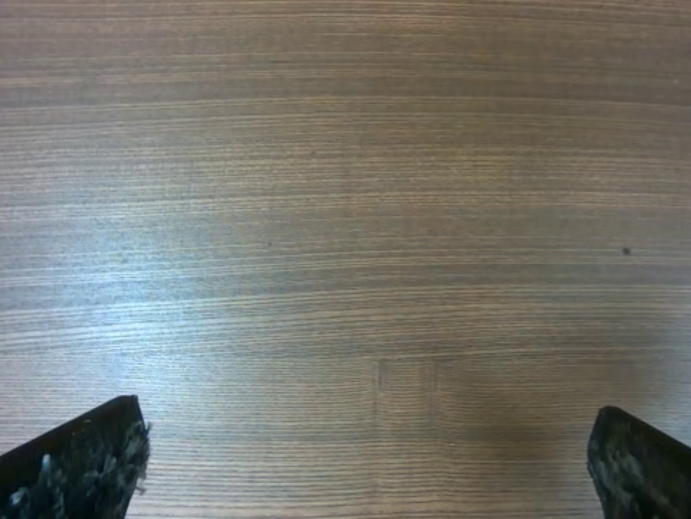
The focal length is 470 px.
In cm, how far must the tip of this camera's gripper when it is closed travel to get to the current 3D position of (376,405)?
21.1

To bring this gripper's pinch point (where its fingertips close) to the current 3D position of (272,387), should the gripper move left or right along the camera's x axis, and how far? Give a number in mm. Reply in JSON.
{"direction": "left", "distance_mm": 51}

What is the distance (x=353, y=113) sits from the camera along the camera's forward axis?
0.33 metres

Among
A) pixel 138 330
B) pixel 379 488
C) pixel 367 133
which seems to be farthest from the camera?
pixel 367 133

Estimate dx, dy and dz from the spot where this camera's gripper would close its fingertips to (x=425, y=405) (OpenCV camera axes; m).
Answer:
(0.047, 0.060, 0.201)

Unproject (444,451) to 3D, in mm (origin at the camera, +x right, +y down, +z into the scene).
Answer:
(63, 122, 291)

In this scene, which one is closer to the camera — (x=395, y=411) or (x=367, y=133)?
(x=395, y=411)

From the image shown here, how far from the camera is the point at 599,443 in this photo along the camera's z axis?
9.0 cm

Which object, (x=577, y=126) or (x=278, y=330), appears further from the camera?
(x=577, y=126)

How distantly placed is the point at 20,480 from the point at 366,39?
0.34 meters

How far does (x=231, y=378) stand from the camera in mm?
302

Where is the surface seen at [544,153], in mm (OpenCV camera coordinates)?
(142, -75, 324)

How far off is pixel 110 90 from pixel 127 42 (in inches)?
1.52

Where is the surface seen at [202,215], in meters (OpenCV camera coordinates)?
(-0.096, -0.030, 0.322)

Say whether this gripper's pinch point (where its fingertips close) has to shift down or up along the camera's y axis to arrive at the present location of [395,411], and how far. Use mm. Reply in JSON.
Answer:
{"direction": "down", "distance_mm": 63}

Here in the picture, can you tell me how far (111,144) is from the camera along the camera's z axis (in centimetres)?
33.2

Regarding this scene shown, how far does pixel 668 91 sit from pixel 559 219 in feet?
0.44

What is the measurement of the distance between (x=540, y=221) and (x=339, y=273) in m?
0.14

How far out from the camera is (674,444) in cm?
7.2

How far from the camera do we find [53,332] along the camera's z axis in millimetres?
310

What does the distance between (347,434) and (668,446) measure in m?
0.24

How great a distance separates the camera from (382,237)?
0.32 m

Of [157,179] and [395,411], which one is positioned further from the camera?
[157,179]

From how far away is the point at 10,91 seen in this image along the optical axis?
1.120 ft

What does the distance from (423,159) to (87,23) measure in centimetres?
26.5

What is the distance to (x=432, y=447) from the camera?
0.957 feet

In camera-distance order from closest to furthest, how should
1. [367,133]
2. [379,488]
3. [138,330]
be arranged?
[379,488] → [138,330] → [367,133]
